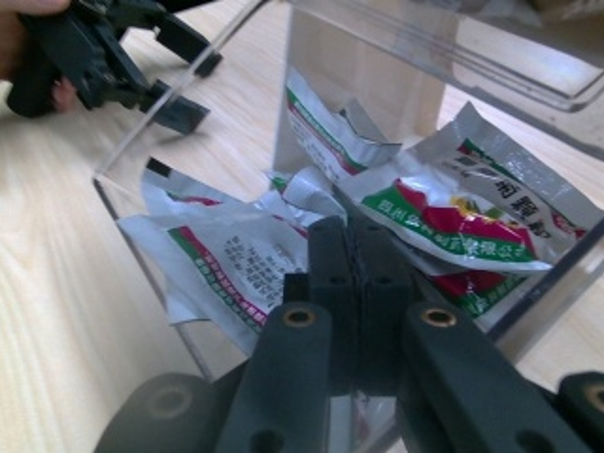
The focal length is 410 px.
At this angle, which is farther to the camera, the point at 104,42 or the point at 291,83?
the point at 104,42

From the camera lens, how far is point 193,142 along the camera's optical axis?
28.1 cm

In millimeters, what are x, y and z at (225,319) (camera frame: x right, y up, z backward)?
(-17, -21, -91)

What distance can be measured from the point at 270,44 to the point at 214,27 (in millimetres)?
72

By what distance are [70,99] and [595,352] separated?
35.8 centimetres

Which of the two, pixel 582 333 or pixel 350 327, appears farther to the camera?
pixel 582 333

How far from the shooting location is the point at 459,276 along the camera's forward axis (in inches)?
5.13

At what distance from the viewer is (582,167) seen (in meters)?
0.248

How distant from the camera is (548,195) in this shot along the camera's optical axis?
0.456 ft

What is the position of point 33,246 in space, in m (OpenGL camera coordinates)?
(-0.149, -0.011, -0.228)

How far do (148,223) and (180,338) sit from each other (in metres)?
0.085

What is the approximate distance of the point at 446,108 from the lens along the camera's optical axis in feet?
0.931

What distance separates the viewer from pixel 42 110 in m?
0.304

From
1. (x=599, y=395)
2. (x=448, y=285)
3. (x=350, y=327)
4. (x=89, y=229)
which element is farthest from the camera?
(x=89, y=229)

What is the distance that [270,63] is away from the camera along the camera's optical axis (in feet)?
1.128

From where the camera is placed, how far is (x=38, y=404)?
0.172 metres

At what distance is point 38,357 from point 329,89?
0.594 ft

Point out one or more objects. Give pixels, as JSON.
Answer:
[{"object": "red-and-green packet", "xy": [465, 214]}, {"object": "tray", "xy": [176, 80]}]
